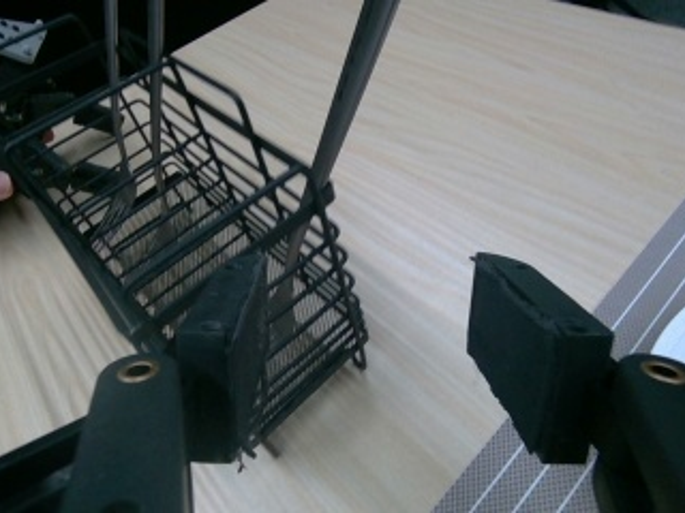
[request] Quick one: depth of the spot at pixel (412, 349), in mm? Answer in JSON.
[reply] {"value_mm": 256}
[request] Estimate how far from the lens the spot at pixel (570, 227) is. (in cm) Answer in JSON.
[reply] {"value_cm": 29.0}
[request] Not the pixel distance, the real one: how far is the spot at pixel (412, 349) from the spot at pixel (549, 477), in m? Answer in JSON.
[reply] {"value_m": 0.086}
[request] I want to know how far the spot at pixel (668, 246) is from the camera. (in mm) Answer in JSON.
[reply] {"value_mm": 271}
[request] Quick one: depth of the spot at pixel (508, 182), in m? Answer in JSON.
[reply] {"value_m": 0.322}
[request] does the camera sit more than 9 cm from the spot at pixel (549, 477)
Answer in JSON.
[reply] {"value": true}
